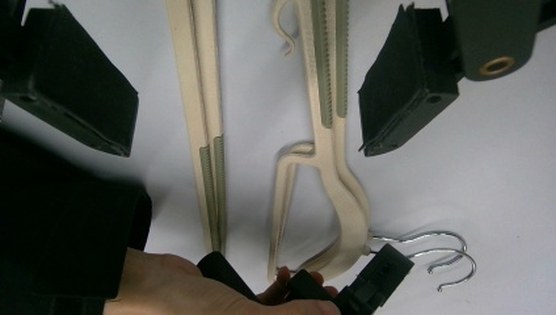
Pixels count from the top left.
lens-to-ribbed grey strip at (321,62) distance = 147 millimeters.
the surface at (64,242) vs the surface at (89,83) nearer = The surface at (89,83).
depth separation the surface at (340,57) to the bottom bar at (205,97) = 24 millimeters.
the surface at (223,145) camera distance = 187 millimeters.
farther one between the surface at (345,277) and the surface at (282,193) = The surface at (345,277).
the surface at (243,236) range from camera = 246 millimeters.
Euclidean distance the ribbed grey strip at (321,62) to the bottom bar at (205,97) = 70 millimeters.
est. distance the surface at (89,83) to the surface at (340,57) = 111 millimeters.
